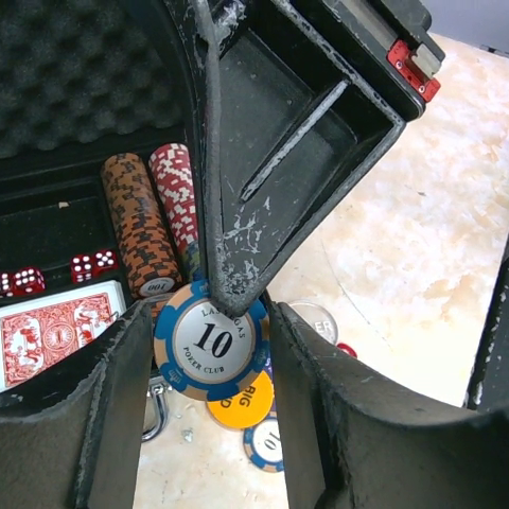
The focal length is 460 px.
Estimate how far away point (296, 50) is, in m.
0.139
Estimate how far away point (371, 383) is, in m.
0.083
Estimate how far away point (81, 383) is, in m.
0.083
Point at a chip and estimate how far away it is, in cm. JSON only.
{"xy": [263, 448], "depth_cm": 31.4}
